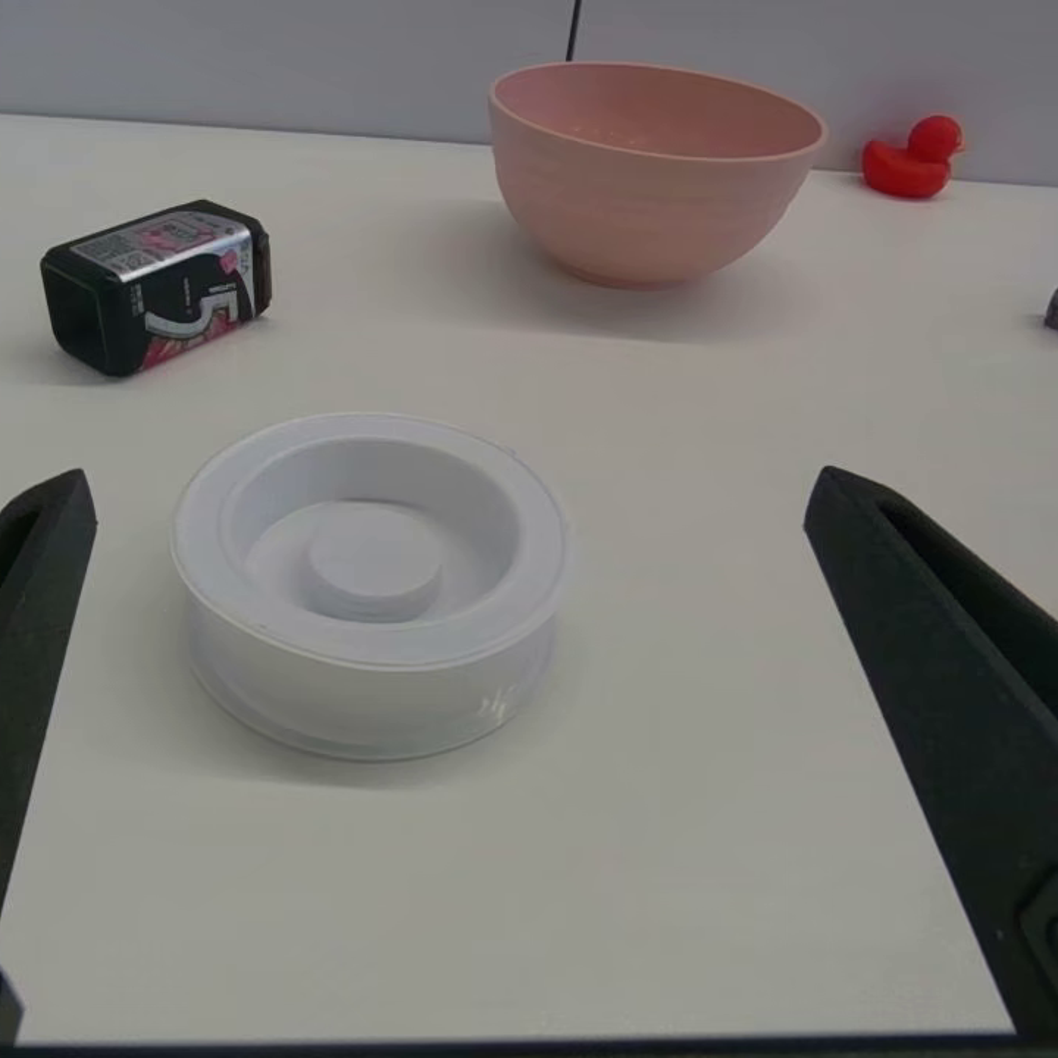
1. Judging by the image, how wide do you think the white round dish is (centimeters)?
9.1
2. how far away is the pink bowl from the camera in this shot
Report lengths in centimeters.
37.7
